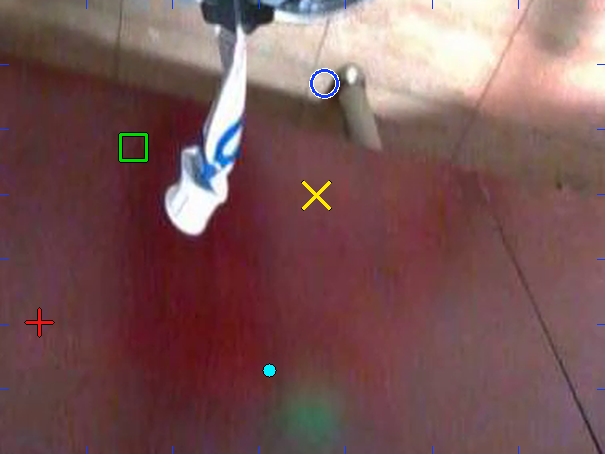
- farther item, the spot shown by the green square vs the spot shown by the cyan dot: The spot shown by the green square.
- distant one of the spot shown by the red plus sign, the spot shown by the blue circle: The spot shown by the blue circle.
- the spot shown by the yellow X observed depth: 59cm.
